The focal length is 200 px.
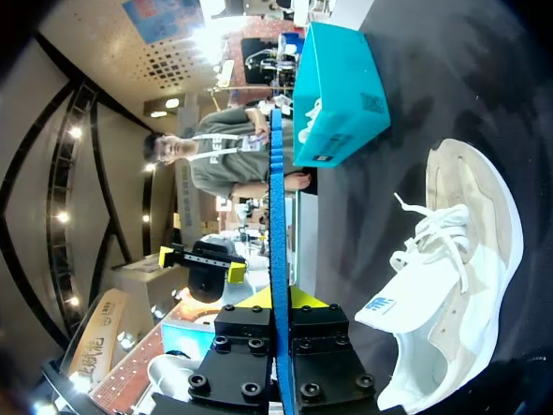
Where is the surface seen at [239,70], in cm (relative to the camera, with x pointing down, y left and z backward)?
(-434.7, 121.3, -508.9)

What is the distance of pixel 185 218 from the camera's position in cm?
663.1

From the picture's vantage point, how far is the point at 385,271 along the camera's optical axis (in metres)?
0.327

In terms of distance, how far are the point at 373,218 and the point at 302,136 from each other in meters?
0.333

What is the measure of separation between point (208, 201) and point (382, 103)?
6842 mm

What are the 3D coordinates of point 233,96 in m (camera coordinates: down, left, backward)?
(-3.596, 1.413, -5.588)

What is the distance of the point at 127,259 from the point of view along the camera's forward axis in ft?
15.118

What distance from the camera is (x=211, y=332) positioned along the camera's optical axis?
122.2 cm

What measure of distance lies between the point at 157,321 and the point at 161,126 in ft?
19.501

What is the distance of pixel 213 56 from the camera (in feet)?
14.335

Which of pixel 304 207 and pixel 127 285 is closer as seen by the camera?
pixel 304 207

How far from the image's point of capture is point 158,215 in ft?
20.397

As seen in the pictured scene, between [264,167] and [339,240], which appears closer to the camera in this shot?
[339,240]

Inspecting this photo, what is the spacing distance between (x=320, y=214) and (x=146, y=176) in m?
6.603

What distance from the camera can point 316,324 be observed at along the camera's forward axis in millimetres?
72

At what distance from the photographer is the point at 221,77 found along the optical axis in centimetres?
507.7

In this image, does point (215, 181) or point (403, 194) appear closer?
point (403, 194)
